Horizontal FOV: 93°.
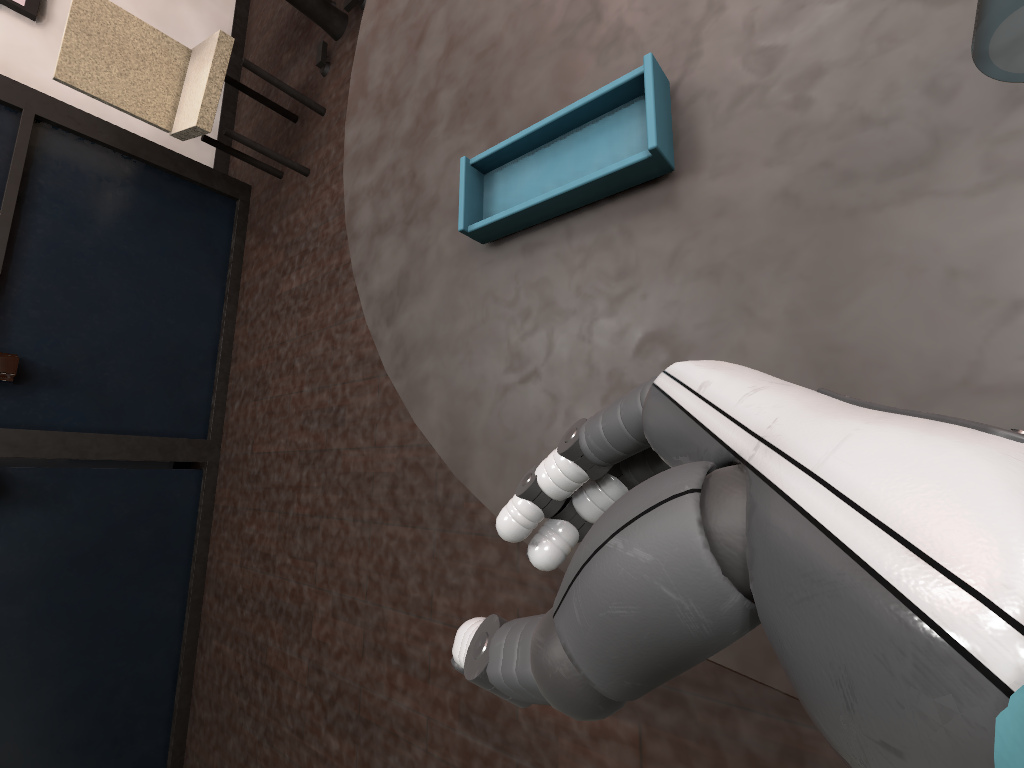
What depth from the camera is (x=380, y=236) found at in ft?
1.928

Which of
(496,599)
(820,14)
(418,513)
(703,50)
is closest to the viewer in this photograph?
(820,14)

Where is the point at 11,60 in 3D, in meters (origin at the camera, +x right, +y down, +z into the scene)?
(-2.589, -1.674, 2.511)

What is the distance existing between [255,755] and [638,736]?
1.808m

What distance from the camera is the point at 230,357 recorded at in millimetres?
2778

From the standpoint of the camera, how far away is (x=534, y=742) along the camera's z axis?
1.215 metres

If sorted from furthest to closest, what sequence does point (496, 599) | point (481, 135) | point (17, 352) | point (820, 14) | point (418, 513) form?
1. point (17, 352)
2. point (418, 513)
3. point (496, 599)
4. point (481, 135)
5. point (820, 14)

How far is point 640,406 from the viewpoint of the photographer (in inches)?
5.51

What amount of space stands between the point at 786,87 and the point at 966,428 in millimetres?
340

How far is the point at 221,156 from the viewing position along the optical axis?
3.268 m

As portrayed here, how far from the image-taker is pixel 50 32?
2646 mm

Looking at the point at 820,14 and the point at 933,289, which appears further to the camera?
the point at 820,14

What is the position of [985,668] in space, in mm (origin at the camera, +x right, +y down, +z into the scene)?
(42, 25, 43)

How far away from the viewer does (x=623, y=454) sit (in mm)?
154

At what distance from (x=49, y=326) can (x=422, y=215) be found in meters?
2.629

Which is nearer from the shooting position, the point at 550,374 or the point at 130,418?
the point at 550,374

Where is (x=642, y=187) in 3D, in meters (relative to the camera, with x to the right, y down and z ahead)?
(0.100, -0.150, 0.370)

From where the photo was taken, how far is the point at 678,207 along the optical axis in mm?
349

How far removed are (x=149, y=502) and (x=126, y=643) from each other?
2.143ft

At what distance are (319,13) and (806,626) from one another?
124.00 inches

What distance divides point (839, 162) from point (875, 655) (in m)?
0.327

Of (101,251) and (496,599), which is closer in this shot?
(496,599)

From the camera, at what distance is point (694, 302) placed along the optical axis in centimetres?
33.1
